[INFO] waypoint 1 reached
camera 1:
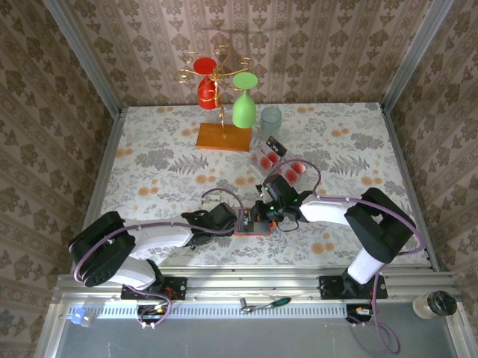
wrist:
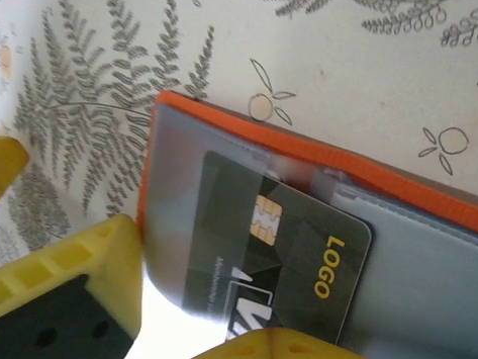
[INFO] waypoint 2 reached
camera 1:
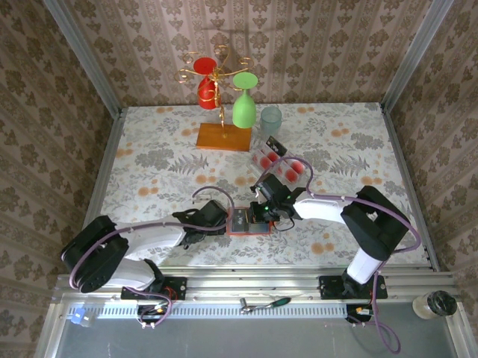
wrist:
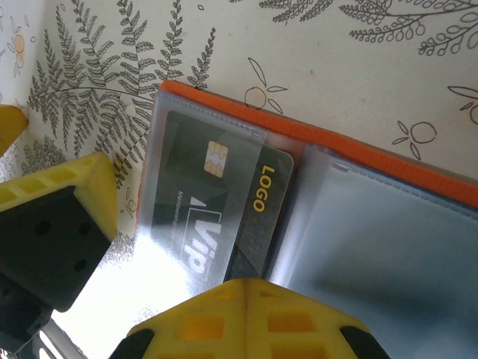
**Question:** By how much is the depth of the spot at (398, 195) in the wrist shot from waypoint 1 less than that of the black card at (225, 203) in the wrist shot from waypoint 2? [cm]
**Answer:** 2.8 centimeters

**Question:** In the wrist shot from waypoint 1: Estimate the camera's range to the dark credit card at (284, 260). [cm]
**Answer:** Roughly 10.4 centimeters

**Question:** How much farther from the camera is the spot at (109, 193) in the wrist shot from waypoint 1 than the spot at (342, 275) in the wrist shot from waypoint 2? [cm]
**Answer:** 8.0 centimeters

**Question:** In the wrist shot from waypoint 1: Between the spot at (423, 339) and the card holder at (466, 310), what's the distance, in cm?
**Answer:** Roughly 1.2 centimeters

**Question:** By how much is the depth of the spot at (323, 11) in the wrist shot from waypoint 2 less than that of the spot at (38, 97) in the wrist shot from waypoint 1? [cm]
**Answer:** 12.0 centimeters

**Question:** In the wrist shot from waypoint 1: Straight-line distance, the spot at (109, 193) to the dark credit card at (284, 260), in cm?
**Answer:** Roughly 9.6 centimeters

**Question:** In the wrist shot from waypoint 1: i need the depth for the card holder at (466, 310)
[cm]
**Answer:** Roughly 7.5 centimeters

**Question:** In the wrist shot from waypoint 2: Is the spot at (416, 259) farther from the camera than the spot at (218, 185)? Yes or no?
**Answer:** No

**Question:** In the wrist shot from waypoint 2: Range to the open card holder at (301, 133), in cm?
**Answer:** Roughly 9.3 centimeters

